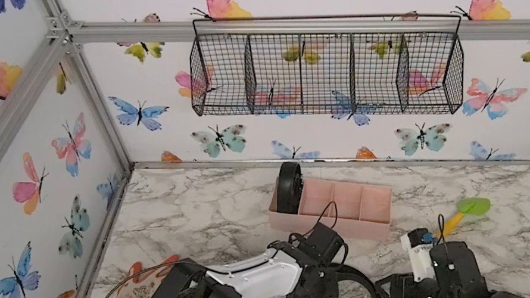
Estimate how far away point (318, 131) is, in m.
1.221
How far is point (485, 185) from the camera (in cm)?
119.2
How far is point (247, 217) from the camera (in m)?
1.123
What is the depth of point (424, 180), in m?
1.202
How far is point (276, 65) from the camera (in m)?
0.996
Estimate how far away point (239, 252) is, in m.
1.056
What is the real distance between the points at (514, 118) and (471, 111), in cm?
11.2
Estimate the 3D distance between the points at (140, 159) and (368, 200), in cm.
65.5
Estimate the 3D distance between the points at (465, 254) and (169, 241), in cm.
70.2
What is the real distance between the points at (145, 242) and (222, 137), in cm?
34.8
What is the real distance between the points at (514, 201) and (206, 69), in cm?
82.4
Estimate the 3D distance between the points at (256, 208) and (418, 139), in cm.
48.5
